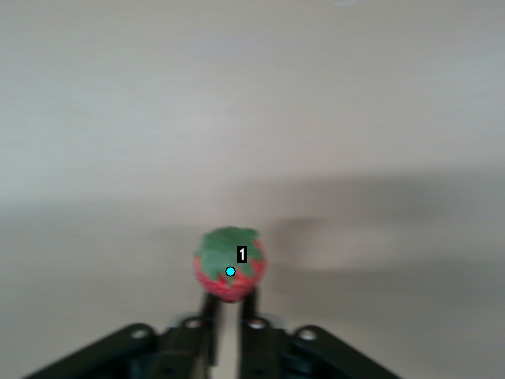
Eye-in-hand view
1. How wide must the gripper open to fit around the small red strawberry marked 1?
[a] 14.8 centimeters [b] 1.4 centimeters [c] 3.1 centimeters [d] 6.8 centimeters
[c]
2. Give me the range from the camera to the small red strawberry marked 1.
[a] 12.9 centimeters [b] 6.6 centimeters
[a]
